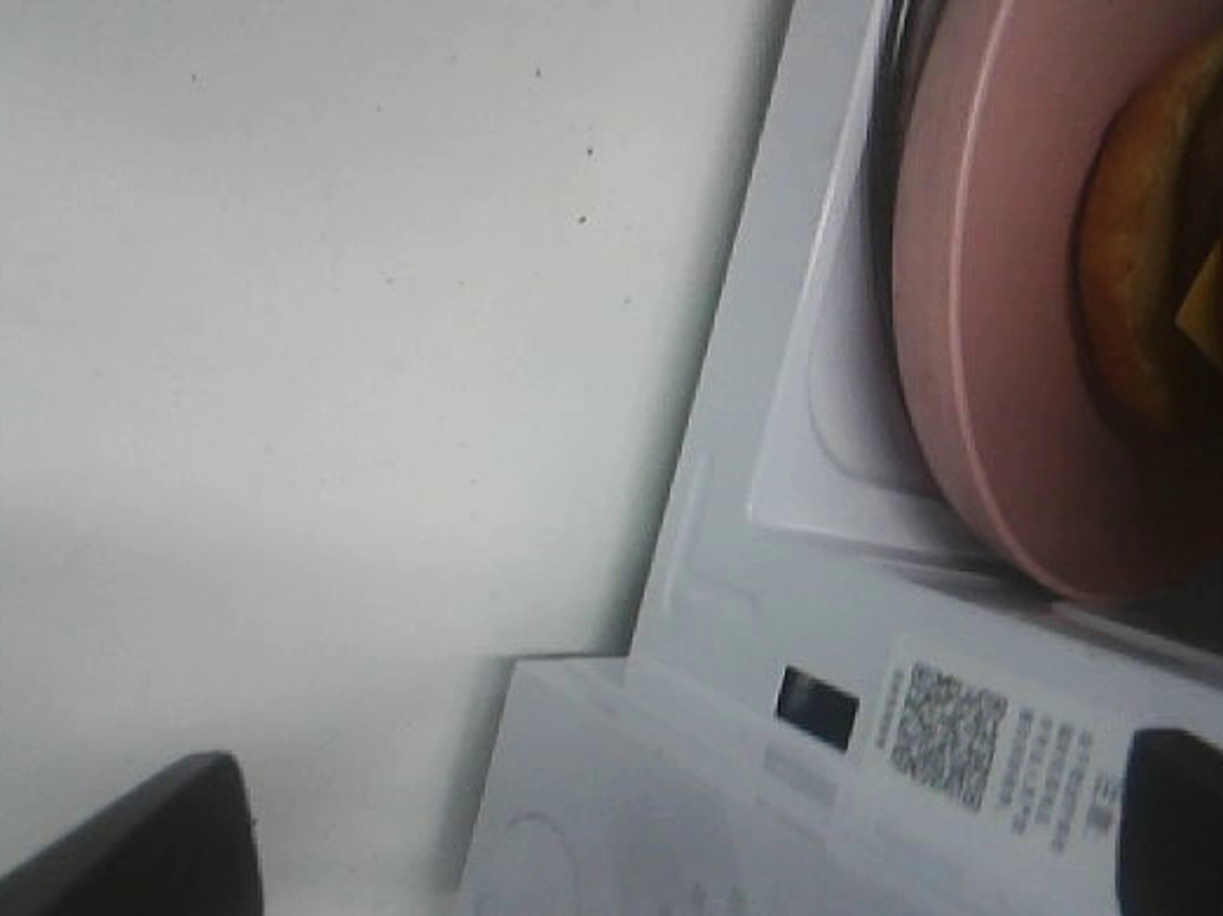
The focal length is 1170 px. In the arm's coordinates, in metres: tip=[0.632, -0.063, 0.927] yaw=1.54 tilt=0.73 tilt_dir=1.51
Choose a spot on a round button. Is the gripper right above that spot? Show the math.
Round button: pixel (528, 891)
Spot straight below the gripper: (118, 452)
Gap right in the picture ~ 0.046 m
Gap up in the picture ~ -0.091 m
Picture right, in the arm's axes = (cos(yaw), sin(yaw)) = (cos(1.54), sin(1.54)) = (0.031, 1.000)
Picture up, in the arm's axes = (-sin(yaw), cos(yaw)) = (-1.000, 0.031)
Move = gap right * picture right + gap up * picture up = 0.046 * (0.031, 1.000) + (-0.091) * (-1.000, 0.031) = (0.092, 0.043) m
Target = tip + move = (0.632, -0.063) + (0.092, 0.043) = (0.724, -0.020) m
Length of the move = sqrt(0.092**2 + 0.043**2) = 0.102 m
Lined up (within 0.02 m)? 0.102 >= 0.02, so no
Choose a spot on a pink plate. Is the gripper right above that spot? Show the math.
Pink plate: pixel (1095, 514)
Spot straight below the gripper: (118, 452)
Gap right in the picture ~ 0.224 m
Gap up in the picture ~ -0.045 m
Picture right, in the arm's axes = (cos(yaw), sin(yaw)) = (cos(1.54), sin(1.54)) = (0.031, 1.000)
Picture up, in the arm's axes = (-sin(yaw), cos(yaw)) = (-1.000, 0.031)
Move = gap right * picture right + gap up * picture up = 0.224 * (0.031, 1.000) + (-0.045) * (-1.000, 0.031) = (0.052, 0.223) m
Target = tip + move = (0.632, -0.063) + (0.052, 0.223) = (0.684, 0.160) m
Length of the move = sqrt(0.052**2 + 0.223**2) = 0.229 m
Lined up (within 0.02 m)? 0.229 >= 0.02, so no
